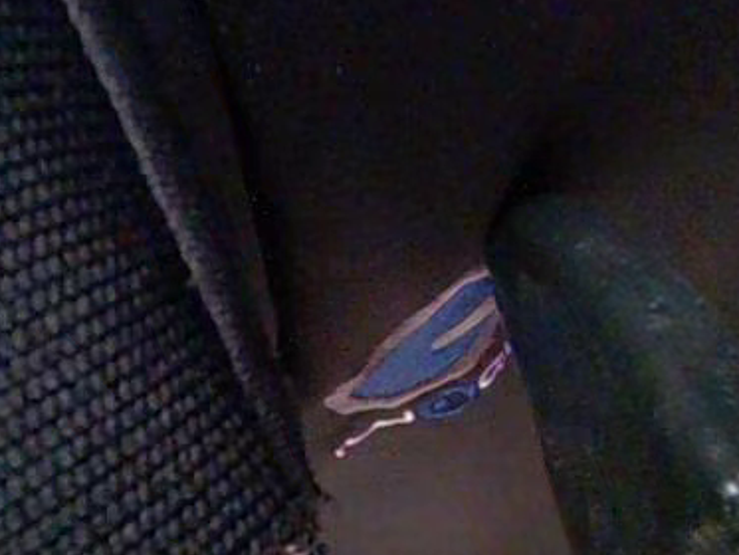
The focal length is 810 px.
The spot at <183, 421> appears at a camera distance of 6.2 centimetres.
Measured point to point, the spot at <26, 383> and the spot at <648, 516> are 4.8 centimetres apart.
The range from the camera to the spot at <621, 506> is 6.6 centimetres.
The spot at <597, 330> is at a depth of 7.1 centimetres.
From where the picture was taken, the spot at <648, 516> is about 6.2 centimetres away.
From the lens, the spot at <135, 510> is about 5.9 centimetres away.
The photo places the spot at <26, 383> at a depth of 5.6 centimetres.
